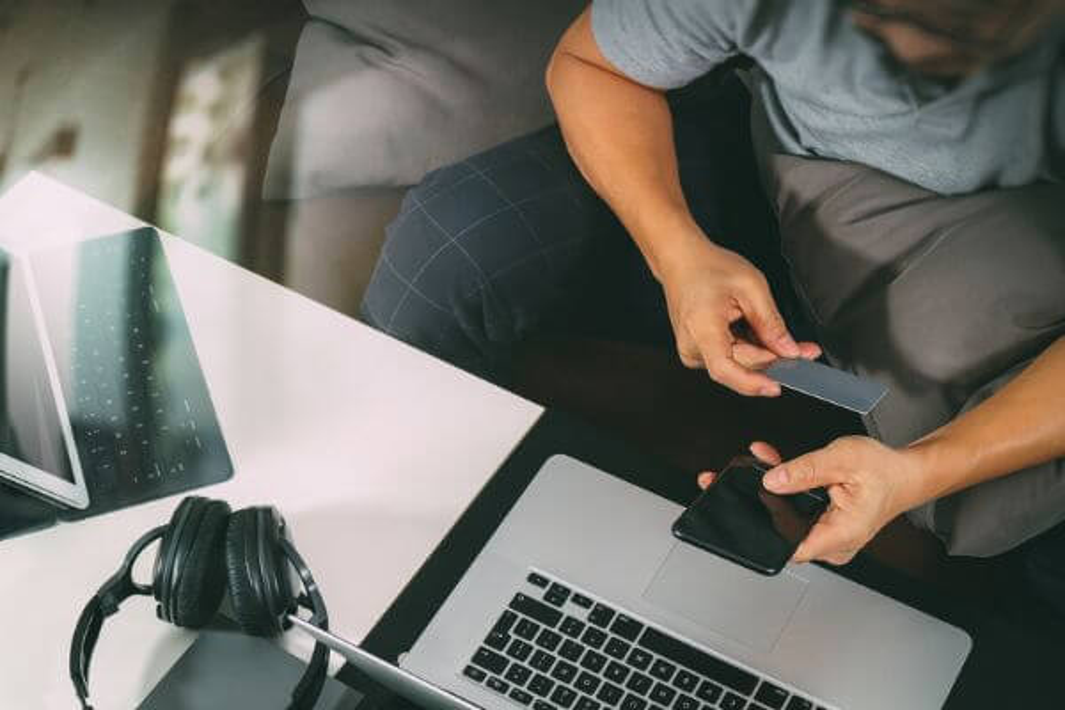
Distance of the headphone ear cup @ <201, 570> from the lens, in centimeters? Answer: 121.7
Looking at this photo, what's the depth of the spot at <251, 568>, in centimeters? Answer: 120.7
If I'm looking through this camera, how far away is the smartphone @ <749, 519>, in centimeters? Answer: 129.2
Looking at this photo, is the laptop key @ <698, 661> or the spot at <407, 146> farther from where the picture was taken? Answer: spot at <407, 146>
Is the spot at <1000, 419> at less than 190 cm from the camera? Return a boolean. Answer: True
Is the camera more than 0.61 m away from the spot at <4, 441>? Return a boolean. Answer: True
